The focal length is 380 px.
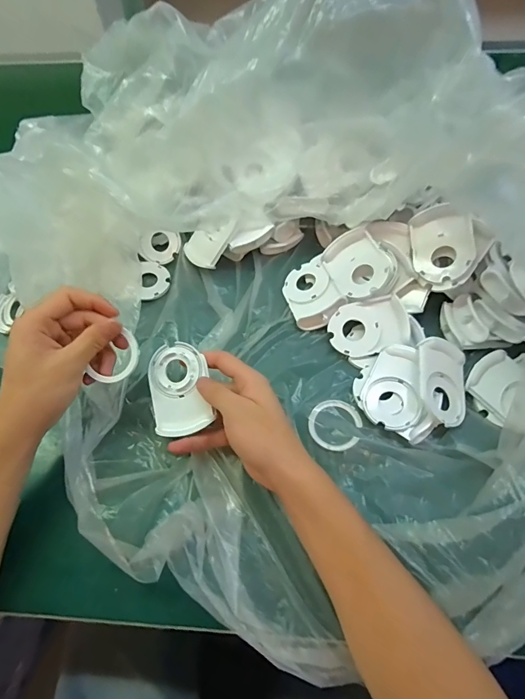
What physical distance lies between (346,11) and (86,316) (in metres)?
0.341

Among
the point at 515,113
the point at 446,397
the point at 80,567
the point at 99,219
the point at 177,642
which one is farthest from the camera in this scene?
the point at 177,642

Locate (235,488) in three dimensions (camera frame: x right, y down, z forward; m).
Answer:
(-0.025, 0.126, 0.338)

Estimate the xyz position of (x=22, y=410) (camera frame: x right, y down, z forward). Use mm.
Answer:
(-186, 47, 288)

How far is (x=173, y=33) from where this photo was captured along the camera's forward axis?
0.419 metres

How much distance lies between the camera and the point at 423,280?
41.3cm

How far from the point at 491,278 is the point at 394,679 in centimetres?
34.4

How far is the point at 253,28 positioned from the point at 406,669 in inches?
21.01

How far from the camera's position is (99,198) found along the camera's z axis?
40.3cm

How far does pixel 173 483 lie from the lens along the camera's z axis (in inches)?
13.48

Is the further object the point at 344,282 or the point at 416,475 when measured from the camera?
the point at 344,282

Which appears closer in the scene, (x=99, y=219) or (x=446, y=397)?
(x=446, y=397)

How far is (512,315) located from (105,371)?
395 mm

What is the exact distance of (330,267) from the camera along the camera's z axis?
442 mm

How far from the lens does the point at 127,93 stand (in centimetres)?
44.5

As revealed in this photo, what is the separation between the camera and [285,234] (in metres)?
0.475

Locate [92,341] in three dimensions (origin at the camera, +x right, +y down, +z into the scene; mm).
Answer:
(-140, -6, 310)

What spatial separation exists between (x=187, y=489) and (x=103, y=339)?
15.4 centimetres

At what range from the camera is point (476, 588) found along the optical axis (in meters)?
0.265

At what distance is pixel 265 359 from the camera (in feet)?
1.340

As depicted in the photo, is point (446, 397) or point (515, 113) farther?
point (446, 397)

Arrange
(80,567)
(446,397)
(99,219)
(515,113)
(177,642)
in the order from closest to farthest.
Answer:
(515,113) → (80,567) → (446,397) → (99,219) → (177,642)

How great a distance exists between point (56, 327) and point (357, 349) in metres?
0.287
